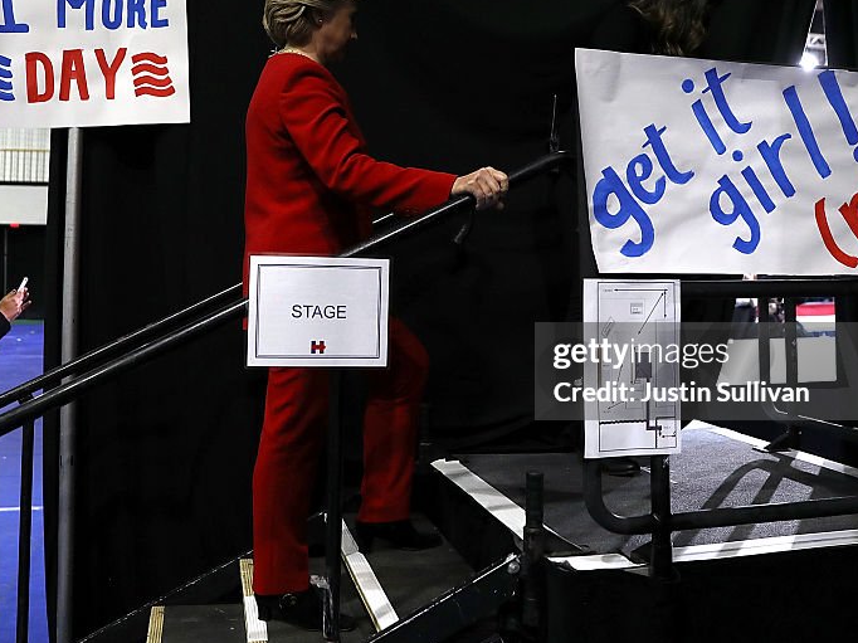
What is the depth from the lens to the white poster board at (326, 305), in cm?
172.5
